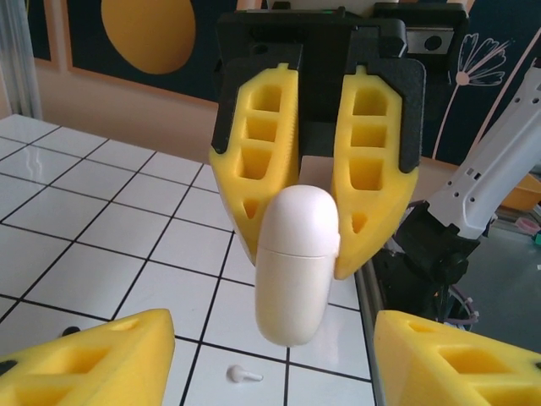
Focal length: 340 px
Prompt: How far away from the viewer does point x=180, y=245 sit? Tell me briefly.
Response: 48.4 cm.

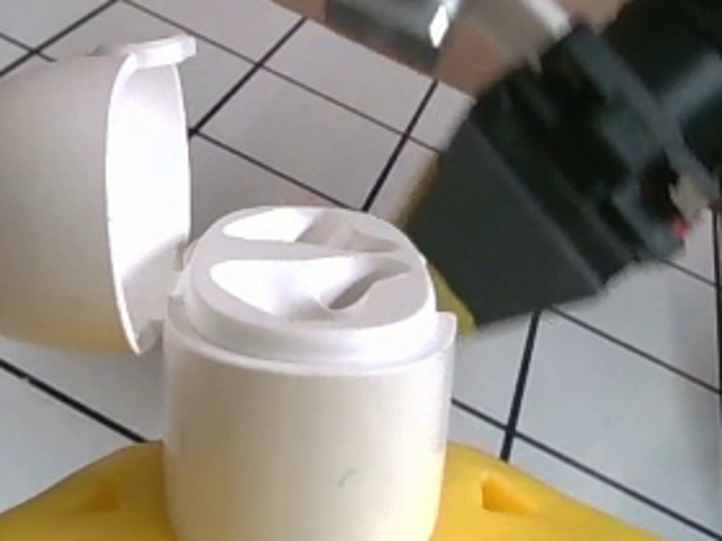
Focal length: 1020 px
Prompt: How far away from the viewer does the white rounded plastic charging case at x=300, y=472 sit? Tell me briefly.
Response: 6.8 cm.

